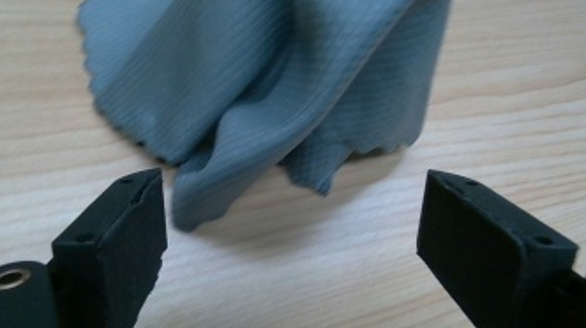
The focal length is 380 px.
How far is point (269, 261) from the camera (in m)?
0.135
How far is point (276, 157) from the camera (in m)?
0.120
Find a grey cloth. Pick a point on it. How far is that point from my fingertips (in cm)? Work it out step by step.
Where the fingertips would meet: at (290, 195), depth ≈ 11.2 cm
Grey cloth: at (262, 66), depth ≈ 12.5 cm
Ahead = object depth − fingertip depth = 12.5 − 11.2 = 1.3 cm
Right of the fingertips ≈ -0.8 cm
Down from the fingertips ≈ -4.2 cm
Straight-line distance = √(ahead² + right² + down²) = √(1.3² + (-0.8)² + (-4.2)²) = 4.5 cm
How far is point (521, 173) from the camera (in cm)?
17.4
